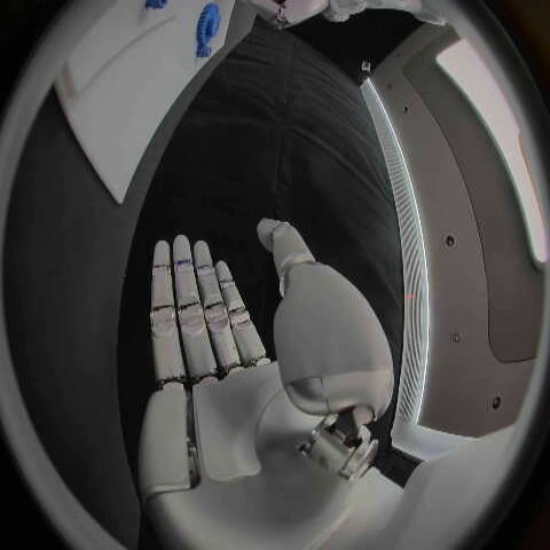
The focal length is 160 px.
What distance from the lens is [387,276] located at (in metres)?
1.042

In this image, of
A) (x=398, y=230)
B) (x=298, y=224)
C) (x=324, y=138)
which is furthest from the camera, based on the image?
(x=398, y=230)

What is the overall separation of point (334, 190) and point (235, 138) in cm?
65.4

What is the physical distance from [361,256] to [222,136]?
1.013 metres

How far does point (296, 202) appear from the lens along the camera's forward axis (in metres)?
0.767

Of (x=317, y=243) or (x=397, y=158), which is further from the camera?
(x=397, y=158)

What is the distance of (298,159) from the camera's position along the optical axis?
0.818m

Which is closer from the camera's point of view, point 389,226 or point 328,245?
point 328,245

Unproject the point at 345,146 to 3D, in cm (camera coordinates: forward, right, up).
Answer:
(106.1, 64.2, 88.9)

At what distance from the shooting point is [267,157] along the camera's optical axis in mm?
737

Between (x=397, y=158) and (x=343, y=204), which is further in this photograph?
(x=397, y=158)

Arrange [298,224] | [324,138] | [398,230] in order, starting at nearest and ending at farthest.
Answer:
[298,224]
[324,138]
[398,230]

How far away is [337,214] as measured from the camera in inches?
34.58

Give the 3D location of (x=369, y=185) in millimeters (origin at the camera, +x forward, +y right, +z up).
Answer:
(1122, 879, 641)

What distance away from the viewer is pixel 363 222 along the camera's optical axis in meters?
0.988

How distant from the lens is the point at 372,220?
104.9 cm

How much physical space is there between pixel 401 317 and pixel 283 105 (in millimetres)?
1717

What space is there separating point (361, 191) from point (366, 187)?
0.118 metres

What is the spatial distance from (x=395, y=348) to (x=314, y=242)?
3.571 ft

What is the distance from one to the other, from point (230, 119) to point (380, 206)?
1.339m

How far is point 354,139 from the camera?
1161 mm

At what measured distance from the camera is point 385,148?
148.0cm

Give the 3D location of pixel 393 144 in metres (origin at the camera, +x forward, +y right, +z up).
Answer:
(1.423, 1.683, 1.429)
